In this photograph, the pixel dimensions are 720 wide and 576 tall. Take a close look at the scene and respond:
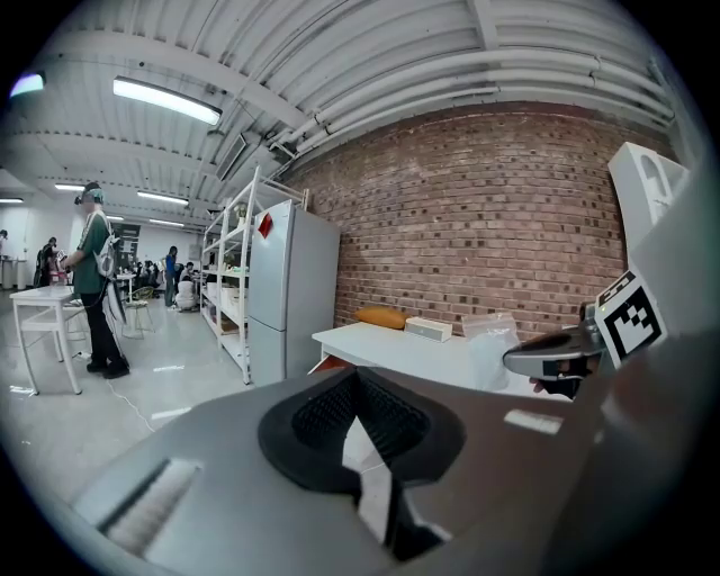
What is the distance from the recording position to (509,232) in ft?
2.60

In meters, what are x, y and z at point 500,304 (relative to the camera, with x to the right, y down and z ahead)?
(0.855, 0.112, 0.828)

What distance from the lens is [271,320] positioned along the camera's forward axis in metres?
1.04

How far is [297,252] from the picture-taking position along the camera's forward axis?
1064mm

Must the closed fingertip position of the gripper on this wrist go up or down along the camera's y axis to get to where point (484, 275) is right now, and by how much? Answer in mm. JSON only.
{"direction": "up", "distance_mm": 117}

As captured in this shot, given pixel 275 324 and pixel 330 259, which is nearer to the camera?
pixel 275 324

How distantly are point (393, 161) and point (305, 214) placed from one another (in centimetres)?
87.9

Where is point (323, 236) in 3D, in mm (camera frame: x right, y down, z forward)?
(-251, -375, 1258)

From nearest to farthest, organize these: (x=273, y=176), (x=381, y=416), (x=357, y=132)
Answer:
(x=381, y=416) < (x=357, y=132) < (x=273, y=176)

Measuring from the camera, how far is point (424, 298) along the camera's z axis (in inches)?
42.95

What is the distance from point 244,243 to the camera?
48.39 inches

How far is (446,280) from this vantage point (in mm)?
1017

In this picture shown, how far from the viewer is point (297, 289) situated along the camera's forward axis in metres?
1.09

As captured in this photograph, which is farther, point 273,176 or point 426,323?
point 273,176

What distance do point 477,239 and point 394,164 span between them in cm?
89.9

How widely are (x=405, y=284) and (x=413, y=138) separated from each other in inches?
48.48

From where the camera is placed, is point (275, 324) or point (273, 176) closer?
point (275, 324)

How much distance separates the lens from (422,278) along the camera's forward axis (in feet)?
3.62

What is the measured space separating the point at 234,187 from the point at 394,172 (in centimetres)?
333.9

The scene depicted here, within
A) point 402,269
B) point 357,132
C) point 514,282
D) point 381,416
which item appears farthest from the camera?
point 357,132

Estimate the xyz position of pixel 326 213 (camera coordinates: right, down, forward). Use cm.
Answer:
(-29.8, -73.7, 163.0)

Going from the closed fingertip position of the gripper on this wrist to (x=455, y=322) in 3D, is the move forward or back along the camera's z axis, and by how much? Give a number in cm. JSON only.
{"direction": "forward", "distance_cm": 86.5}

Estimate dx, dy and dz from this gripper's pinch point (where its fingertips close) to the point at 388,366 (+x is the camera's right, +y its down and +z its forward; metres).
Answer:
(0.113, 0.247, 0.478)

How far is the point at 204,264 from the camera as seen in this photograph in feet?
9.83

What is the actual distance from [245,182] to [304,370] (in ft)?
10.12

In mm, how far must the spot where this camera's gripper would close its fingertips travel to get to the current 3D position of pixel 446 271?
1081

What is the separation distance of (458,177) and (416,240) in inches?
21.49
